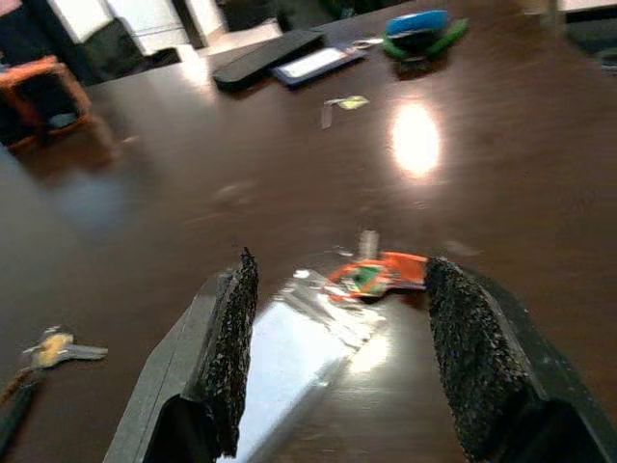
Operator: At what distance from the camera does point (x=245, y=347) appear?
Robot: 8.8 centimetres
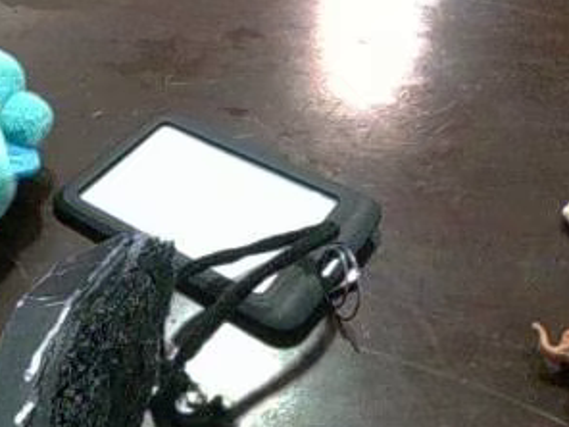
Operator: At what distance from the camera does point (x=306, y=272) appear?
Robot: 25.8 centimetres
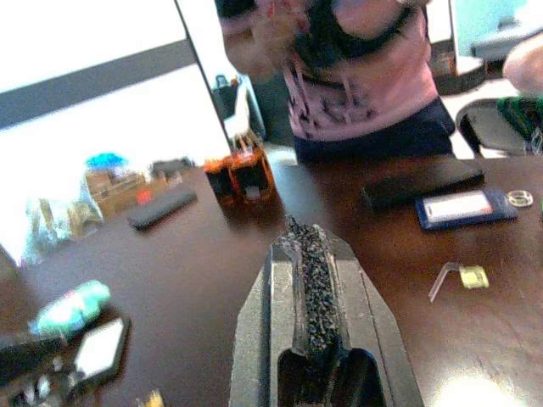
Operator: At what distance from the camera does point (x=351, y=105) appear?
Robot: 64.5 centimetres
